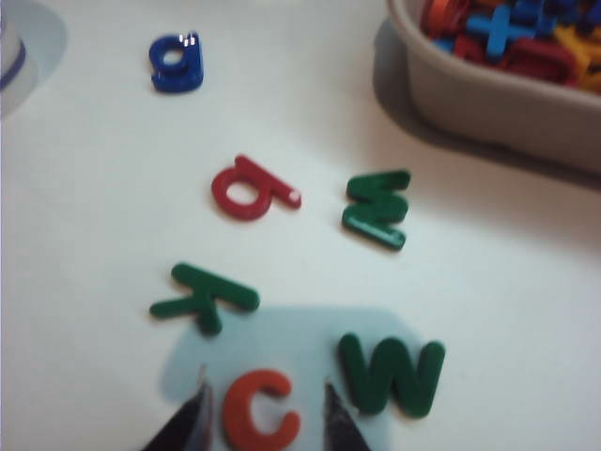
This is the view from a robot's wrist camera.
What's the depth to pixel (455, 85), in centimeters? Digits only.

14

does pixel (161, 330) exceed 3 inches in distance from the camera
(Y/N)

Y

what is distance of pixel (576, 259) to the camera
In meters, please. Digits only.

0.15

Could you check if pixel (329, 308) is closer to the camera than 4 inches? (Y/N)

N

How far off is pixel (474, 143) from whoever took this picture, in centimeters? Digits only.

18

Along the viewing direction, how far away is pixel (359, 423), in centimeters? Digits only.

13

